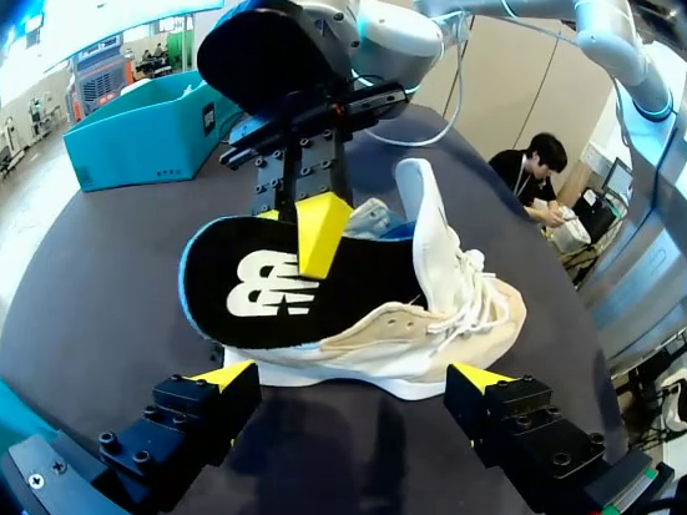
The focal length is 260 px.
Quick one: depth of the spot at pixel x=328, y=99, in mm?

about 137 mm

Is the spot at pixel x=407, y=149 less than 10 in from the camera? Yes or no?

no

